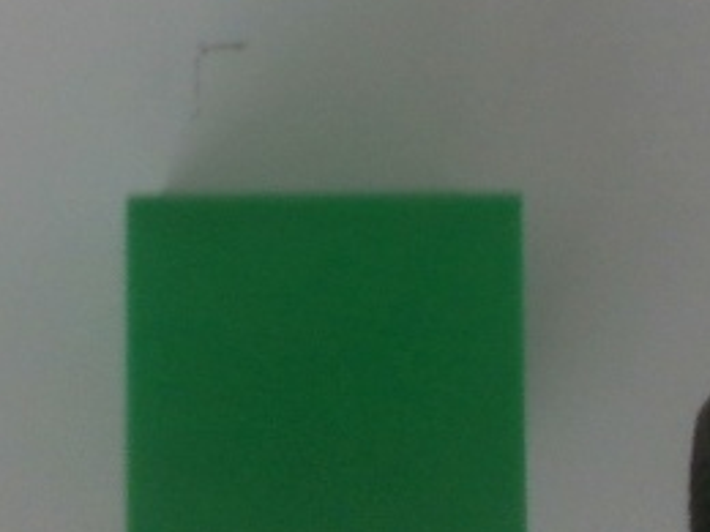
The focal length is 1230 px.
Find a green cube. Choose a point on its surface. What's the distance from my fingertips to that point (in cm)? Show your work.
Where the fingertips would meet: at (336, 491), depth ~ 11.9 cm
Green cube: at (323, 306), depth ~ 14.7 cm
Ahead = object depth - fingertip depth = 14.7 - 11.9 = 2.8 cm
Right of the fingertips ~ -0.1 cm
Down from the fingertips ~ -1.5 cm
Straight-line distance = sqrt(ahead**2 + right**2 + down**2) = sqrt(2.8**2 + (-0.1)**2 + (-1.5)**2) = 3.2 cm
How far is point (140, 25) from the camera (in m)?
0.197
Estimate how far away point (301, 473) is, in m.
0.146
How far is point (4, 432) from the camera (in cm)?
19.6
